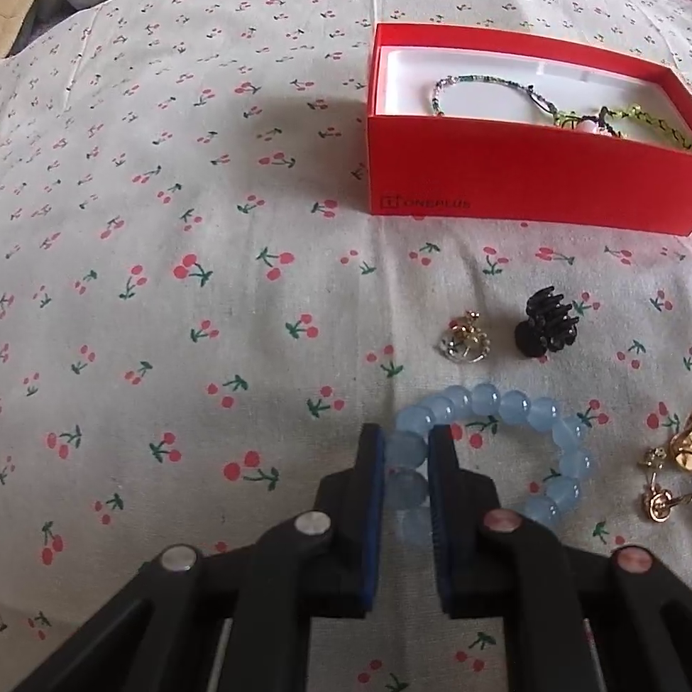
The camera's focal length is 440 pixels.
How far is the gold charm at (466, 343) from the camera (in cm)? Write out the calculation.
True span ≈ 1.7 cm
Opposite edges: (453, 323), (478, 361)
Apparent span = √((478 - 453)² + (361 - 323)²) = 45 px
Depth = focal length · true span / apparent span = 440 · 1.7 / 45 = 16.6 cm
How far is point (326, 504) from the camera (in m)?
0.084
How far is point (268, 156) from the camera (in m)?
0.206
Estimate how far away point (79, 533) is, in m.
0.113
